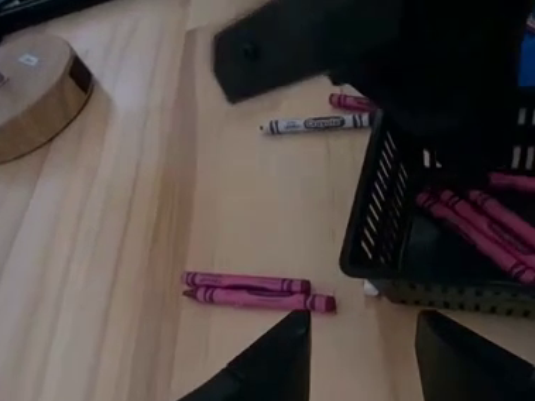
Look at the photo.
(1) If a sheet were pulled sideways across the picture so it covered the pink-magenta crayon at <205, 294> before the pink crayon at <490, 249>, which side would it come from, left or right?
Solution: Left.
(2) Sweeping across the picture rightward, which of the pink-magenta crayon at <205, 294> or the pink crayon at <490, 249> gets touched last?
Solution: The pink crayon.
